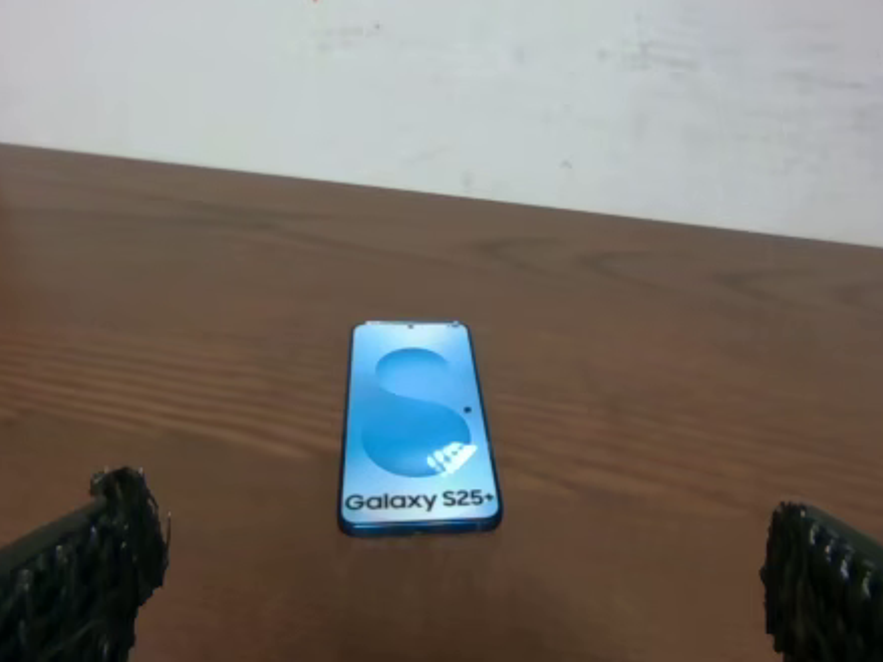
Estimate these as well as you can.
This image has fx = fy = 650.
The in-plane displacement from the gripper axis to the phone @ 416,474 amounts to 22 mm left and 136 mm down.
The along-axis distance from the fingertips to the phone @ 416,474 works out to 173 mm.
